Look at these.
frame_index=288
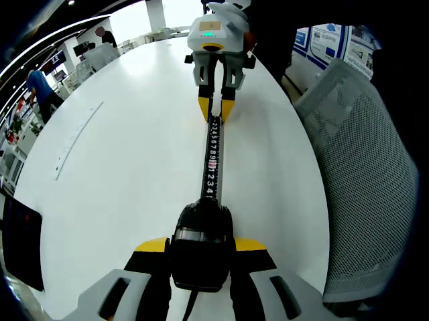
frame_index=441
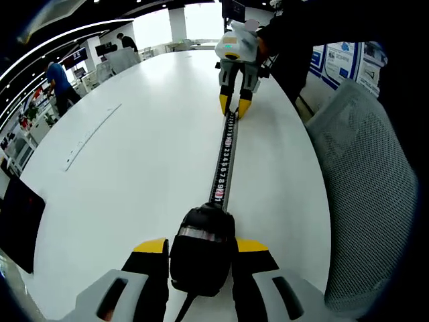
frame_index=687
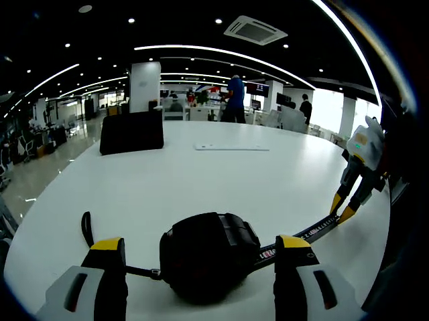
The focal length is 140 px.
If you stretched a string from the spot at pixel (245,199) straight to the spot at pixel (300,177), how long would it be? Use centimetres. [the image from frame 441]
11.1 cm
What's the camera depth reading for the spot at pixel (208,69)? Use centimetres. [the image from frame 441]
Maybe 57.8 cm.
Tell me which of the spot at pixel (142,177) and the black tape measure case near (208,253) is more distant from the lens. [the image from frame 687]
I'd go with the spot at pixel (142,177).
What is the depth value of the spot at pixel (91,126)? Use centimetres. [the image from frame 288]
Roughly 29.3 cm.
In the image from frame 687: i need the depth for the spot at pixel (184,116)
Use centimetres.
It's about 283.6 cm away.
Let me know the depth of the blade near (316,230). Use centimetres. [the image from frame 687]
The blade near (316,230) sits about 16.5 cm away.
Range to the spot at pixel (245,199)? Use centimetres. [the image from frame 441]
I'd say 19.3 cm.
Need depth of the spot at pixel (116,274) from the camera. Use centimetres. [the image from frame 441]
4.8 cm.
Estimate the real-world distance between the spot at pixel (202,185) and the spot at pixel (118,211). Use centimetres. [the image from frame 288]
roughly 13.3 cm
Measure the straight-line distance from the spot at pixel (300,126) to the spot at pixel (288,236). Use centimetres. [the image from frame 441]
Estimated: 27.4 cm.
